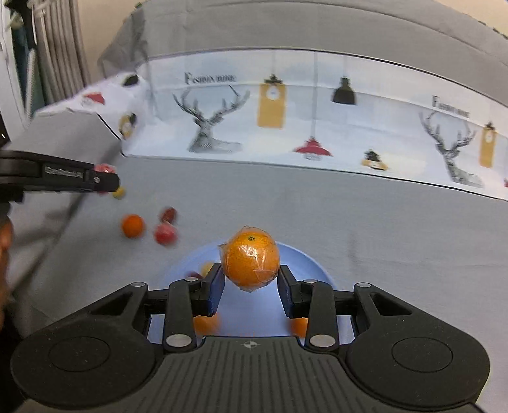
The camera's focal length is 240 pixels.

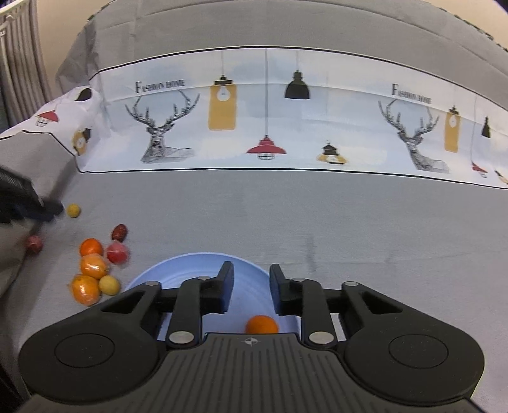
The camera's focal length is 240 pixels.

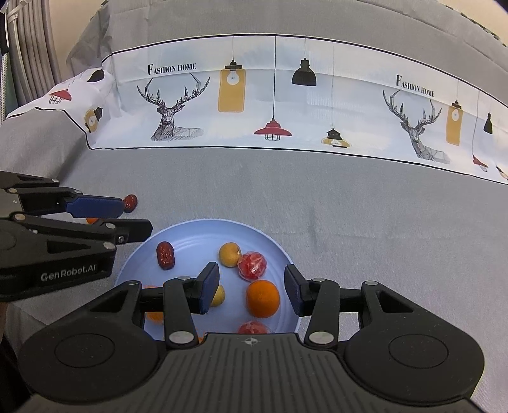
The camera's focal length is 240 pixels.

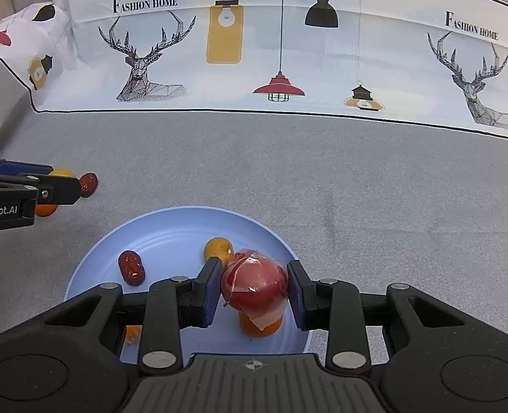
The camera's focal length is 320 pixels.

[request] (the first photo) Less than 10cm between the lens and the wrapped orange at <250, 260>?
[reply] No
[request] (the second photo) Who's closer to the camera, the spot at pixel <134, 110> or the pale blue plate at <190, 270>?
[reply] It's the pale blue plate at <190, 270>.
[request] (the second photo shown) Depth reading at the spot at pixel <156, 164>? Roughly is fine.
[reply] Looks like 47cm.
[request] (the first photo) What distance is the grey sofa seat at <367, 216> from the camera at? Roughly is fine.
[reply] 36cm.
